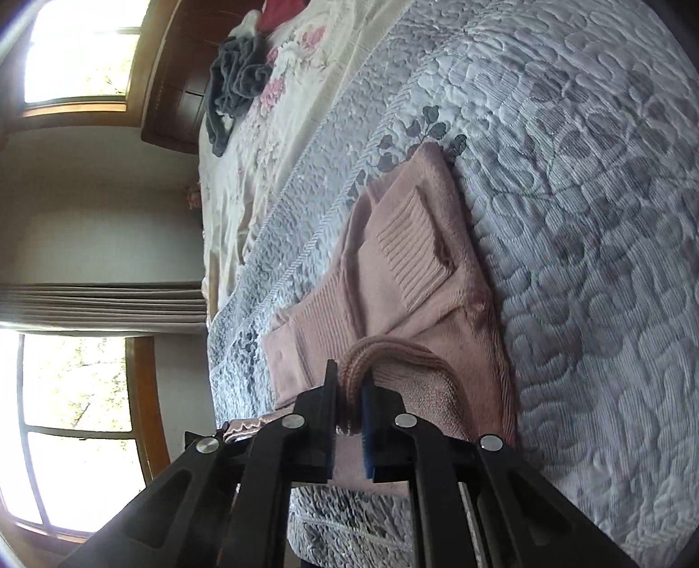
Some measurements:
Which is nearer to us in this shot, the surface at x=522, y=373 or the surface at x=308, y=140?
Answer:
the surface at x=522, y=373
Could you figure out which of the surface at x=423, y=332 and the surface at x=306, y=408 is farther away?
Answer:
the surface at x=423, y=332
the surface at x=294, y=212 or the surface at x=197, y=405 nearer to camera
Answer:
the surface at x=294, y=212
What's the camera depth reading for the surface at x=302, y=368?
Answer:
about 43.4 cm
Roughly how far is the surface at x=308, y=140 from the surface at x=306, y=408 in the actual scene?
Answer:
about 49.6 cm
How far are the surface at x=423, y=332 and the surface at x=302, y=368 from each other?
Answer:
about 26.5 cm
